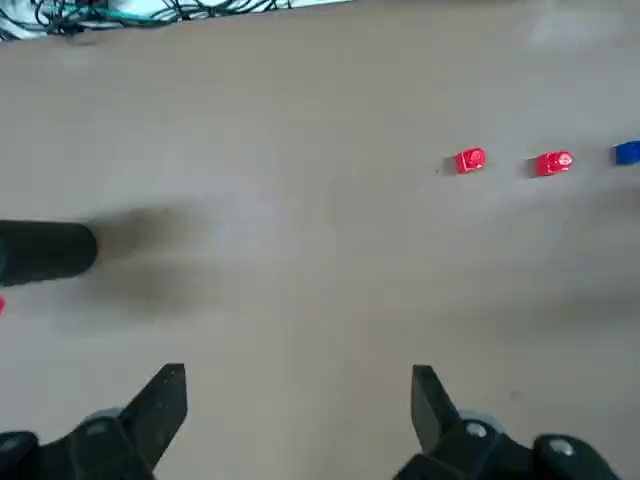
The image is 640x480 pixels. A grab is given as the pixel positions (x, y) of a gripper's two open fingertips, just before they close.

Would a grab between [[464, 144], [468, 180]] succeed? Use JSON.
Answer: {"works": true}

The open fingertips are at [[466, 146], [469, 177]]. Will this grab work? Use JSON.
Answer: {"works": true}

